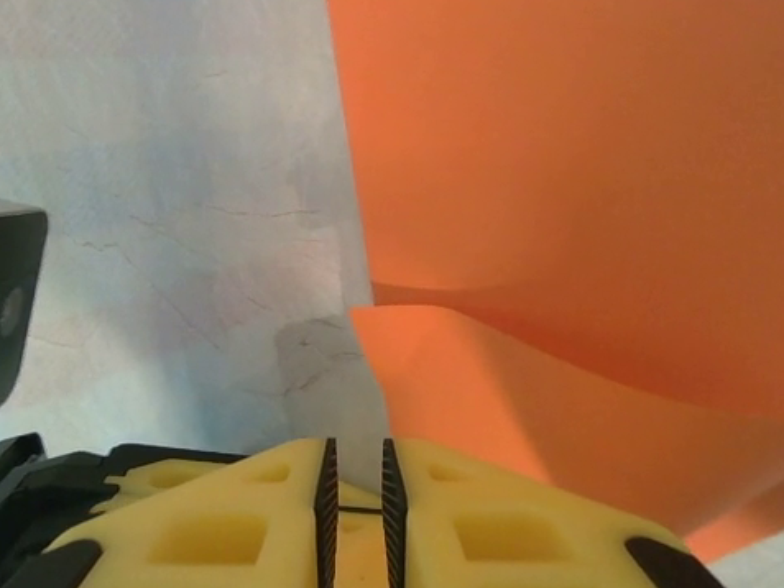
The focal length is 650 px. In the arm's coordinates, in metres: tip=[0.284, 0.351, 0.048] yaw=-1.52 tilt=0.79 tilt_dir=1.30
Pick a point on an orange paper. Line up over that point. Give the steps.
Orange paper: pixel (610, 36)
Spot straight below the gripper: (491, 385)
Offset right in the picture: about 0.017 m
Offset up in the picture: about 0.060 m
Picture right, in the arm's axes = (cos(yaw), sin(yaw)) = (cos(-1.52), sin(-1.52)) = (0.051, -0.999)
Picture up, in the arm's axes = (-sin(yaw), cos(yaw)) = (0.999, 0.051)
Move = offset right * picture right + offset up * picture up = 0.017 * (0.051, -0.999) + 0.060 * (0.999, 0.051) = (0.061, -0.014) m
Target = tip + move = (0.284, 0.351) + (0.061, -0.014) = (0.345, 0.337) m
Length of the move = sqrt(0.061^2 + (-0.014)^2) = 0.063 m
Lined up already (within 0.02 m)? 0.063 >= 0.02, so no
